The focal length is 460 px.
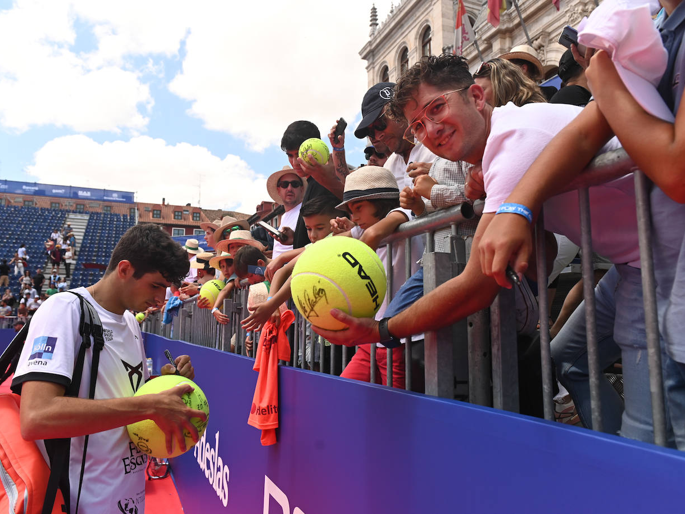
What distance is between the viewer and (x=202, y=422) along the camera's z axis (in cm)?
220

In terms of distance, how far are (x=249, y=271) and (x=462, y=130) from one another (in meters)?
3.22

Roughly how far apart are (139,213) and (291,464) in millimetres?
56041

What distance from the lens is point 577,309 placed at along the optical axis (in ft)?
5.50

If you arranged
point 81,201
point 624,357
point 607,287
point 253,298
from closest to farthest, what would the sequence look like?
point 624,357
point 607,287
point 253,298
point 81,201

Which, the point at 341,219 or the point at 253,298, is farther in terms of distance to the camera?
the point at 253,298

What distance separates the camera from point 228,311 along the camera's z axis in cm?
448

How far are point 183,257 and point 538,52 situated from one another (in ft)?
55.0

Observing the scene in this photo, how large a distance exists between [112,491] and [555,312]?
3007 millimetres

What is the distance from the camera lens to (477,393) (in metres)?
1.61

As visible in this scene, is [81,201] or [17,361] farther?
[81,201]

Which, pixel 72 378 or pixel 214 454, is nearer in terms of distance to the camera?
pixel 72 378

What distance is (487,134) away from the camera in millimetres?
1822

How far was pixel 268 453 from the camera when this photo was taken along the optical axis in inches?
121

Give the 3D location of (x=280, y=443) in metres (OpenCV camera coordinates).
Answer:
(-0.39, 1.18, 2.91)

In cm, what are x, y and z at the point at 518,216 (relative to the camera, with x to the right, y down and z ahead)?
(43, -10, 115)

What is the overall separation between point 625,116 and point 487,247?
40 centimetres

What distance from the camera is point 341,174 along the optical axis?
3.79 metres

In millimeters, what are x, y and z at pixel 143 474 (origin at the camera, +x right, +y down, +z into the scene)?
(-988, 1077, 2259)

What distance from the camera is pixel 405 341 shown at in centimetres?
186

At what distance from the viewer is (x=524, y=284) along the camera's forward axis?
1752 millimetres

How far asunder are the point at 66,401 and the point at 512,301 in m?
1.72

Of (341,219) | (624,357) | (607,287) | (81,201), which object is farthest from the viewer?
(81,201)
